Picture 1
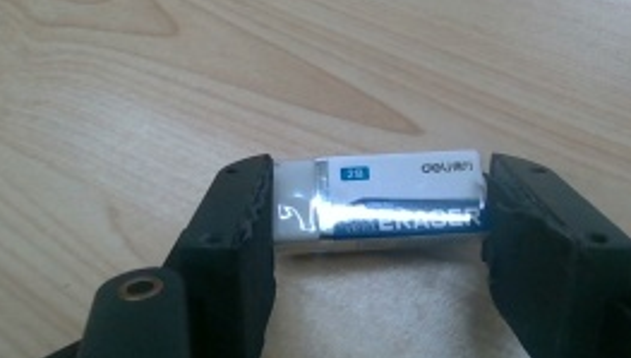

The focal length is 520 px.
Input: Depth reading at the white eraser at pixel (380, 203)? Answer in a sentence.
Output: Along the camera's viewing axis, the white eraser at pixel (380, 203) is 9.0 cm out.
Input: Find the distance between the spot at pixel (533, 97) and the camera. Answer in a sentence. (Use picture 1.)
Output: From the lens, the spot at pixel (533, 97) is about 12.6 cm away.
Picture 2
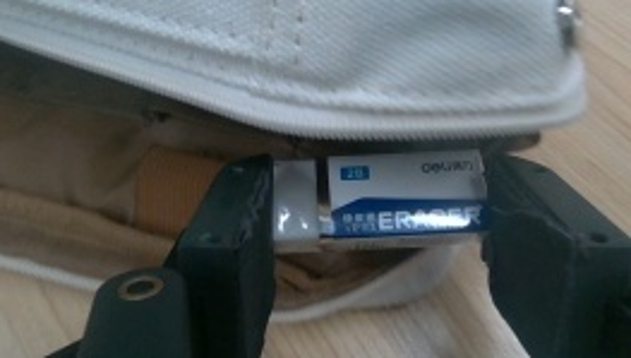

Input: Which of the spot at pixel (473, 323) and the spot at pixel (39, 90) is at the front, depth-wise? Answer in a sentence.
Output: Of the spot at pixel (473, 323) and the spot at pixel (39, 90), the one in front from the camera's view is the spot at pixel (473, 323).
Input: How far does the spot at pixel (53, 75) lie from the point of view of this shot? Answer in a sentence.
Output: The distance between the lens and the spot at pixel (53, 75) is 16.5 cm.
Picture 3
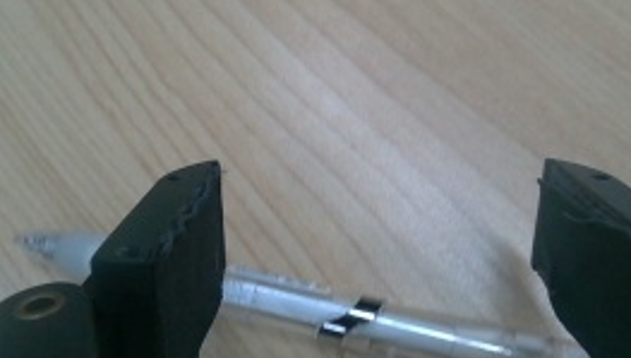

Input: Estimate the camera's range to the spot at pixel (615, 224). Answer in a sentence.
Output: The spot at pixel (615, 224) lies at roughly 7.3 cm from the camera.
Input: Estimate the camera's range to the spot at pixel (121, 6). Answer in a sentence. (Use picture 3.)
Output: The distance from the camera to the spot at pixel (121, 6) is 17.6 cm.
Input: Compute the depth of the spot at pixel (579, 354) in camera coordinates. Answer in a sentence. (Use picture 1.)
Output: From the lens, the spot at pixel (579, 354) is about 7.0 cm away.
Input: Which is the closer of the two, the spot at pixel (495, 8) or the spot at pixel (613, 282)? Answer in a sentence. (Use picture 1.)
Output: In the depth comparison of the spot at pixel (495, 8) and the spot at pixel (613, 282), the closer one is the spot at pixel (613, 282).
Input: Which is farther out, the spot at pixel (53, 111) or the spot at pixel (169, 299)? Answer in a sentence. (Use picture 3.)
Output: When the spot at pixel (53, 111) and the spot at pixel (169, 299) are compared by camera distance, the farther is the spot at pixel (53, 111).
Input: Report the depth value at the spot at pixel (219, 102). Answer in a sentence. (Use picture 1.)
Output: The estimated depth of the spot at pixel (219, 102) from the camera is 13.3 cm.
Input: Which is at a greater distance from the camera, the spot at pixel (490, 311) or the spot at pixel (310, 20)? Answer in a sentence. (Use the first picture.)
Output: Of the spot at pixel (490, 311) and the spot at pixel (310, 20), the camera is farther from the spot at pixel (310, 20).
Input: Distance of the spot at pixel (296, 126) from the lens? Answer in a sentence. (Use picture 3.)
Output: The spot at pixel (296, 126) appears at a camera distance of 14.6 cm.
